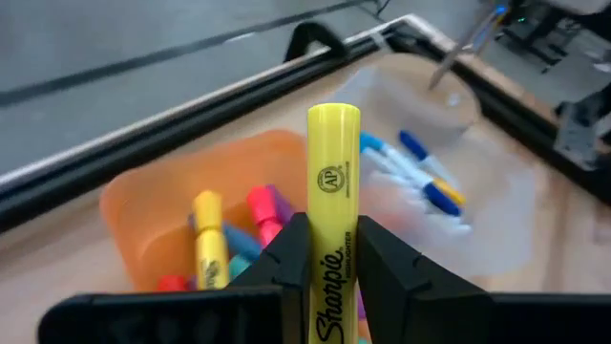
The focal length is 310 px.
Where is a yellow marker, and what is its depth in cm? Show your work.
Pixel: (334, 118)
Edges: (310, 223), (356, 223)
Span in the image = 356 - 310 = 46 px
Actual span ≈ 1.4 cm
Distance from the camera = focal length × actual span / span in the image = 310 × 1.4 / 46 = 9.4 cm
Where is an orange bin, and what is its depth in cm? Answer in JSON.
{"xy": [147, 197], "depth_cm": 18.6}
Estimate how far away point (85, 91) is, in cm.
127.9
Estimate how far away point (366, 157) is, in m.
0.307
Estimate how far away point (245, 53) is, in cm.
175.2
